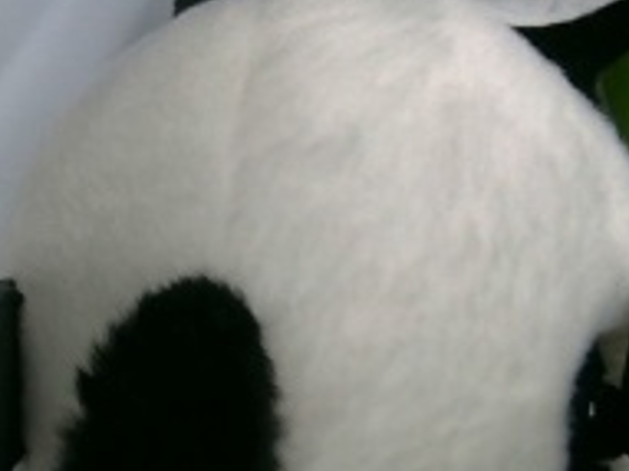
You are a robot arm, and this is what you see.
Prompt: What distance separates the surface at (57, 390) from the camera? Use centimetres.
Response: about 9.1 centimetres

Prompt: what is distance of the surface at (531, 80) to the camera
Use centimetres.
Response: about 11.7 centimetres

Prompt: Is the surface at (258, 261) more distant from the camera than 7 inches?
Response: no

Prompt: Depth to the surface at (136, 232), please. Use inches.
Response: about 3.7 inches

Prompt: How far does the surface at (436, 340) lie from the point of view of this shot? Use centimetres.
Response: about 8.7 centimetres

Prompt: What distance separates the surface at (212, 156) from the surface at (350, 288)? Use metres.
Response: about 0.033 metres

